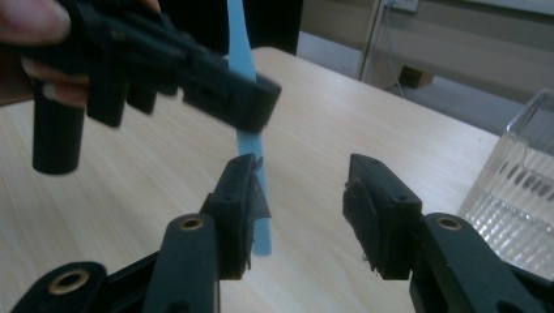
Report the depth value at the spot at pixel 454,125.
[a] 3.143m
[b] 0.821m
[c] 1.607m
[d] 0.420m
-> [d]
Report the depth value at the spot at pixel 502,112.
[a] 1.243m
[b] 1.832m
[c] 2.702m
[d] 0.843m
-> [b]
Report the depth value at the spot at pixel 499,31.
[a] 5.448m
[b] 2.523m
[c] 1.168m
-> [c]
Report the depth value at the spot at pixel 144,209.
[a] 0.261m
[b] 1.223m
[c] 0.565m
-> [a]
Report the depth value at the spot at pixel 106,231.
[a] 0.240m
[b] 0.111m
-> [a]
